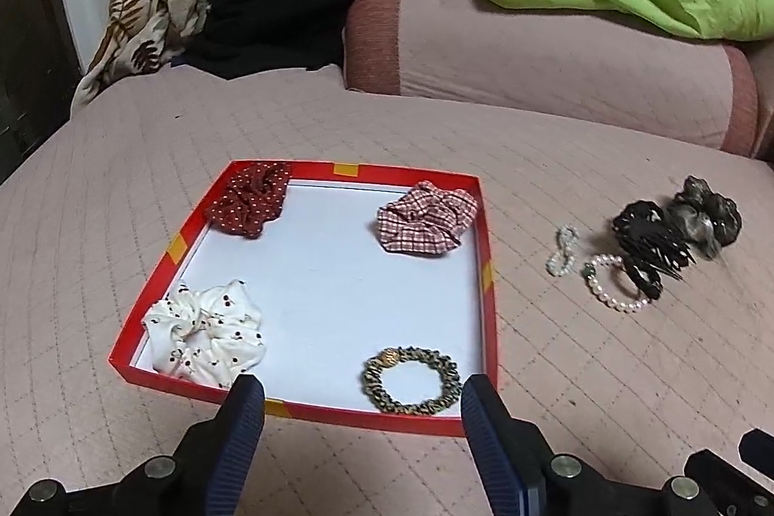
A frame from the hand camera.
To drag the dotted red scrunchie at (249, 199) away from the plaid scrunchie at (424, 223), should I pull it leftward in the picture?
Yes.
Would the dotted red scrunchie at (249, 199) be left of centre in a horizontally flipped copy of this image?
No.
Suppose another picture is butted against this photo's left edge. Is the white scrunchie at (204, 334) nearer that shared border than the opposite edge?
Yes.
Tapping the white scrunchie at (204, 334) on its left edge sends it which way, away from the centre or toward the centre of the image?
Toward the centre.
